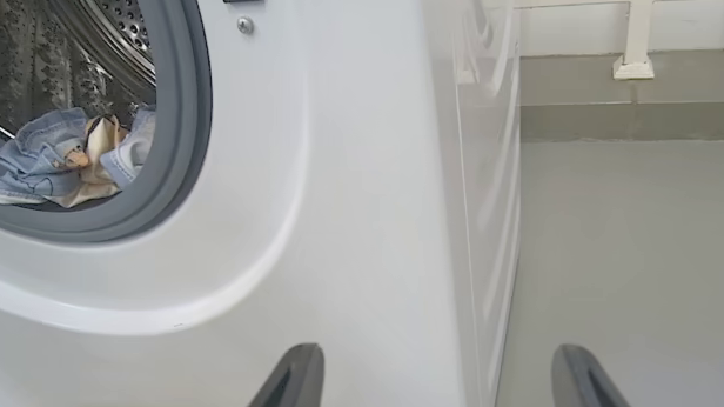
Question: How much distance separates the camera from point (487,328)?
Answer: about 45.8 cm

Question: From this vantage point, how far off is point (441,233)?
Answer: about 31.6 cm

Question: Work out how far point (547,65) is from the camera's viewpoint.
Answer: about 113.0 cm

